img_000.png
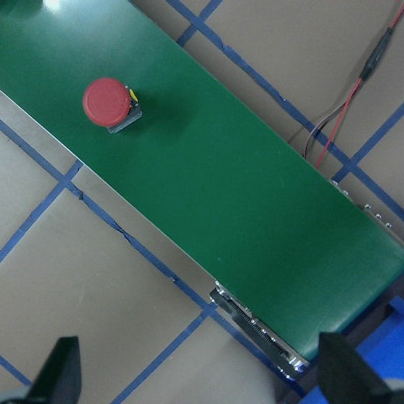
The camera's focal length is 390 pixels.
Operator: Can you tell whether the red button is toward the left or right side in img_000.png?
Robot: Left
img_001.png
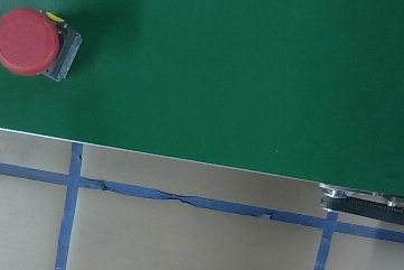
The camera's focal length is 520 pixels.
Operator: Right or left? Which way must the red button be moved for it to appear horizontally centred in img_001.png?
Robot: Right
